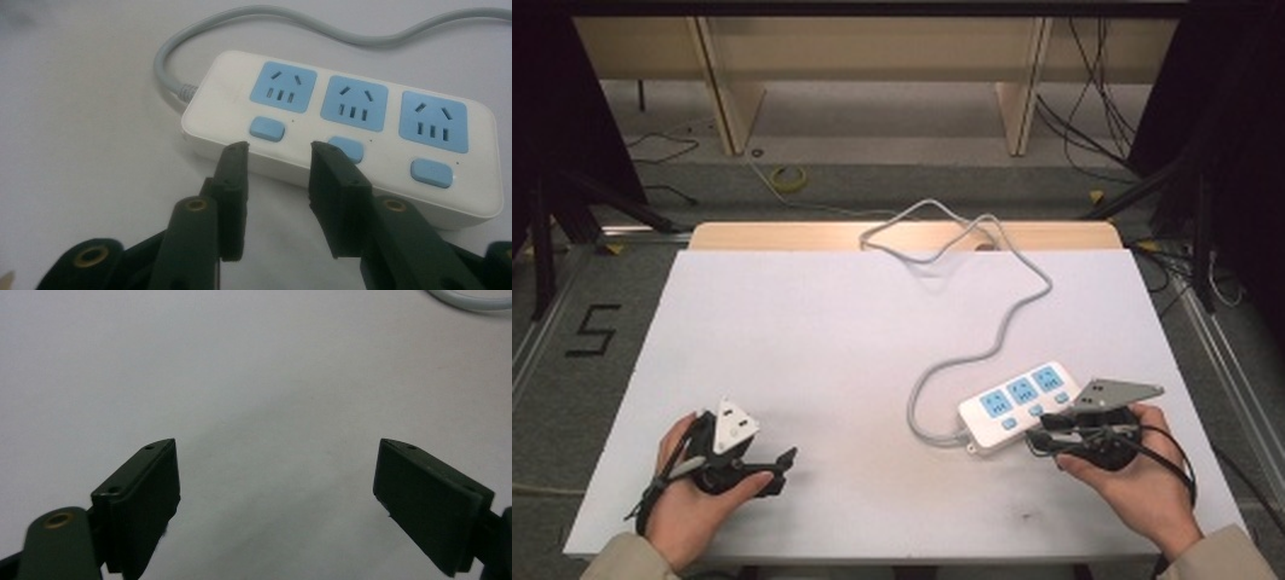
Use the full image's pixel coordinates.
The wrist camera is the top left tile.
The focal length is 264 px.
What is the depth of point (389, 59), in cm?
20.4
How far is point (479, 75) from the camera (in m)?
0.193
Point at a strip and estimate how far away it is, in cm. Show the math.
Position in the image: (344, 129)
Edges: (198, 90), (500, 176)
Size in the image = sqrt((500 - 198)^2 + (176 - 90)^2) = 314 px
True size ≈ 16.4 cm
Depth = focal length * true size / size in the image = 264 * 16.4 / 314 = 13.8 cm
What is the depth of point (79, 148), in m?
0.179
